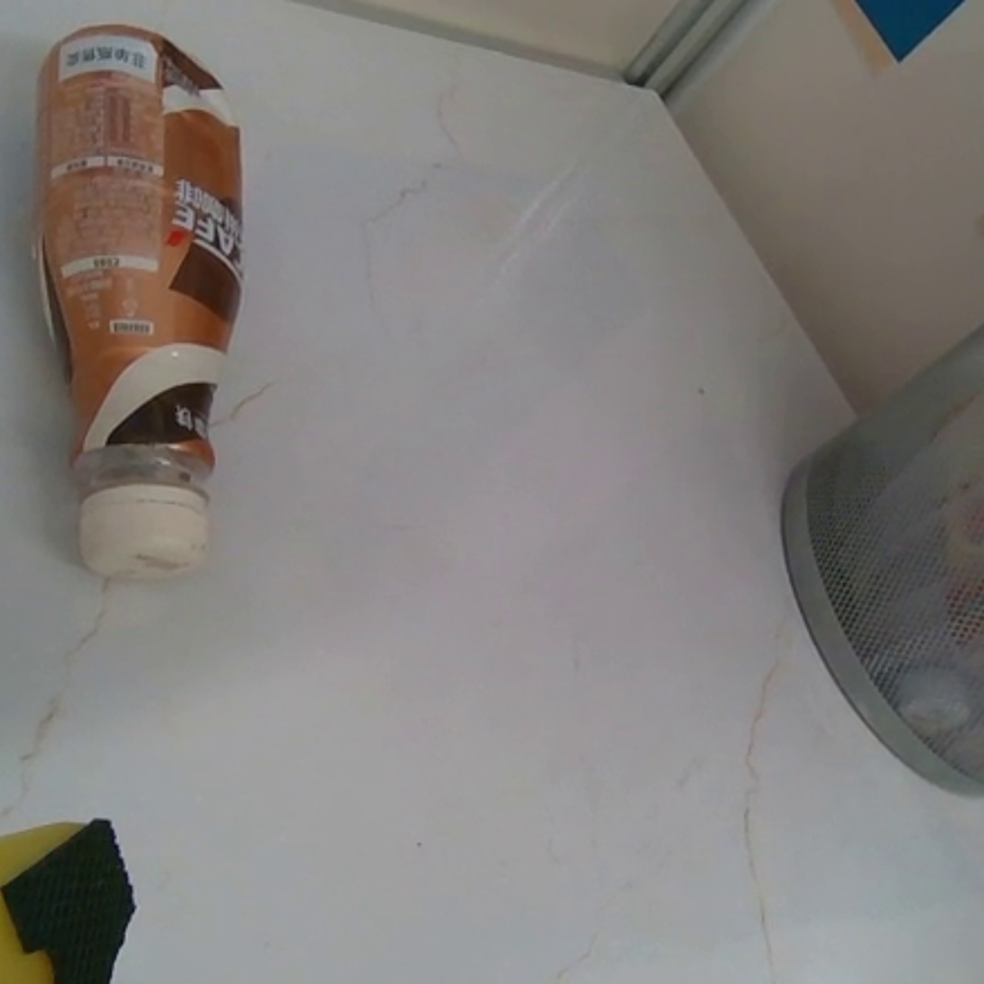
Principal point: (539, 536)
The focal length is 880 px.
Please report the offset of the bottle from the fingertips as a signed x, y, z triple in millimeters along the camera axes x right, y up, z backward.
(-112, 124, -150)
